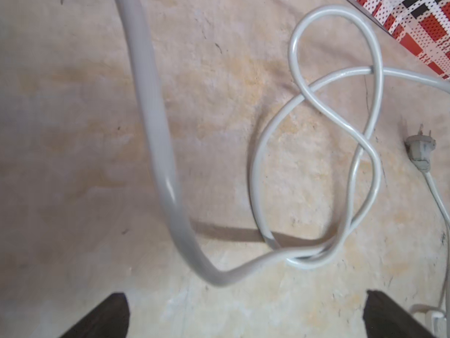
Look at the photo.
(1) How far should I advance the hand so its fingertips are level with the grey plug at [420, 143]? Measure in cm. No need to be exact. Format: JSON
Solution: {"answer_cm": 26}
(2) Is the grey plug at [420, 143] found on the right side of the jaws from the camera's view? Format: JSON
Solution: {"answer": true}
